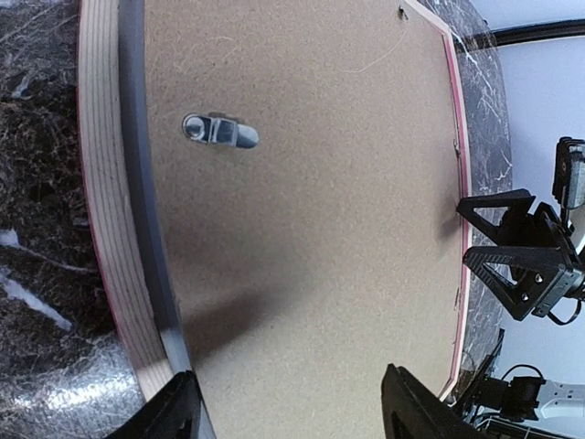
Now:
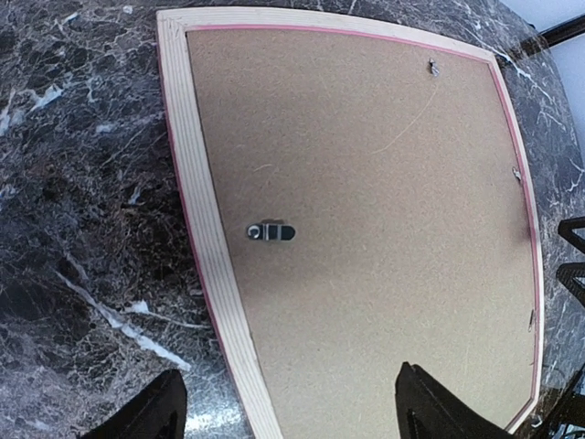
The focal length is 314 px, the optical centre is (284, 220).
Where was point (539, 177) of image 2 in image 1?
[473, 159]
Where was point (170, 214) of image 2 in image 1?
[61, 114]
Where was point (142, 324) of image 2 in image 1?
[9, 262]
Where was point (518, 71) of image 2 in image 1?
[467, 55]
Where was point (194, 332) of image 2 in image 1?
[75, 277]
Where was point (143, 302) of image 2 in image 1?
[13, 231]
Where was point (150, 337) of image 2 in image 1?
[19, 282]
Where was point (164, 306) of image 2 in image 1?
[39, 239]
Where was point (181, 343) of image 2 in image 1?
[59, 291]
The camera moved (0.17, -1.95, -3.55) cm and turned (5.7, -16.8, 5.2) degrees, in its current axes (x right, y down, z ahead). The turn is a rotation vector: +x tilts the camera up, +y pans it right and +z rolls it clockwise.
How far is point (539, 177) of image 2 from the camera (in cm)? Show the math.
Match in image 1: (473, 159)
Lens distortion: too large to triangulate
Depth by eye ≈ 31.2 cm
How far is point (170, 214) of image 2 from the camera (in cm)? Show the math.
Match in image 1: (61, 114)
Lens distortion: too large to triangulate
Depth by eye ≈ 15.0 cm
